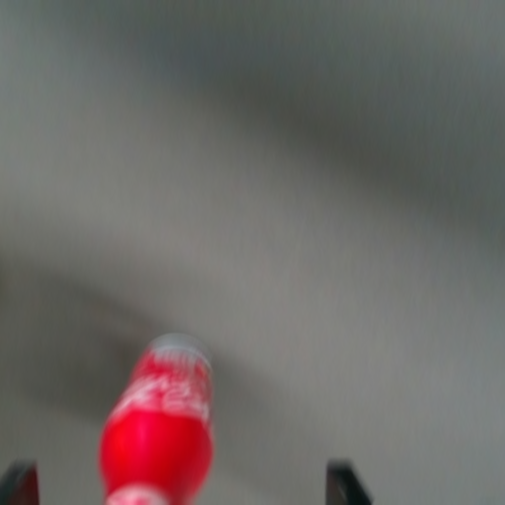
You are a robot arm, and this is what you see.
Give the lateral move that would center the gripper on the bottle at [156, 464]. I'd say 8mm left.
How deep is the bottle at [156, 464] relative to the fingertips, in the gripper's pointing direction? 17mm.
